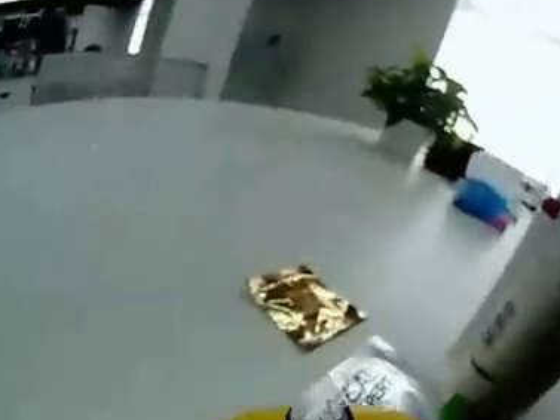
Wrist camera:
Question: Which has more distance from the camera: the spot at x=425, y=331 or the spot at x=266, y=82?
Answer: spot at x=266, y=82

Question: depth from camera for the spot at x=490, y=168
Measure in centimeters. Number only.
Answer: 57.5

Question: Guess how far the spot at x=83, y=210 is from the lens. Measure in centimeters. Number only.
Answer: 24.1

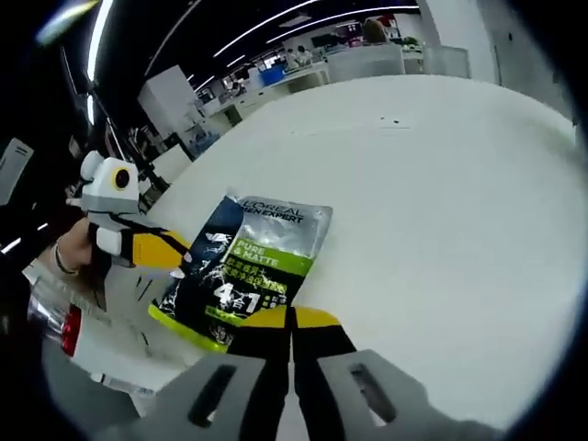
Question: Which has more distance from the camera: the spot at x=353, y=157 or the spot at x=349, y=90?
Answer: spot at x=349, y=90

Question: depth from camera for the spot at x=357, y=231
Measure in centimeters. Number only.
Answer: 16.9

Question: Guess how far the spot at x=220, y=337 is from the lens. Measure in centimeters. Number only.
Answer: 12.4

